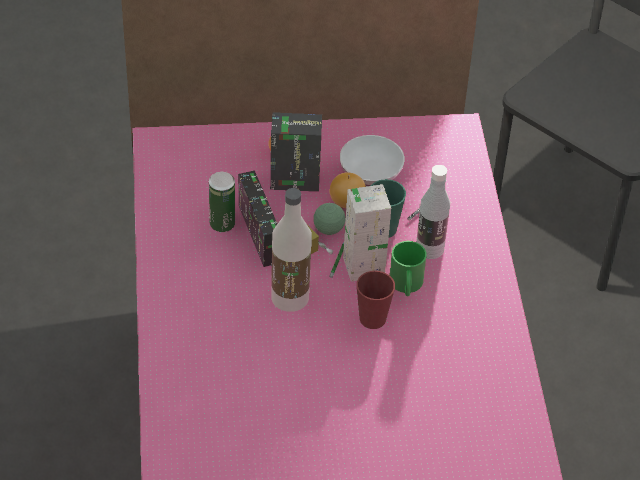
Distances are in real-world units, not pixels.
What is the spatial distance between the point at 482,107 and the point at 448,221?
61.85 inches

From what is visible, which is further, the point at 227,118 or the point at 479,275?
the point at 227,118

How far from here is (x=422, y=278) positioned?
10.823 feet

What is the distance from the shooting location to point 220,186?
330.3cm

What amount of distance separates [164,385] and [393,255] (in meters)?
0.527

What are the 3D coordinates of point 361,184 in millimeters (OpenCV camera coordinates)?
(87, -116, 3422)

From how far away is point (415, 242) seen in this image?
3.290 m

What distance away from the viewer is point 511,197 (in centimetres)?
470.4

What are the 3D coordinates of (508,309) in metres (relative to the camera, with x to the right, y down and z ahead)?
(0.379, 0.140, 3.285)

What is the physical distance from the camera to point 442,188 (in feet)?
10.624

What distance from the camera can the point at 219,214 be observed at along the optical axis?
335.5 centimetres

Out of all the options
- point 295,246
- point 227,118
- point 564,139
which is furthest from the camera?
point 564,139

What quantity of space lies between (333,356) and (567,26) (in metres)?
2.354

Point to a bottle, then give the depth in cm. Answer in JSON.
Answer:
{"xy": [434, 214], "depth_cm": 326.9}

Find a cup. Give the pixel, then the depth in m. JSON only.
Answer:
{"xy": [374, 298], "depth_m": 3.252}

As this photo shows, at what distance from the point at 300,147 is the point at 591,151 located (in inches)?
42.63

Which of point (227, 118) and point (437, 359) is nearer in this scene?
point (437, 359)

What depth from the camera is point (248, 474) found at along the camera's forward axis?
118.08 inches

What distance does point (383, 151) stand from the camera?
3.555 m
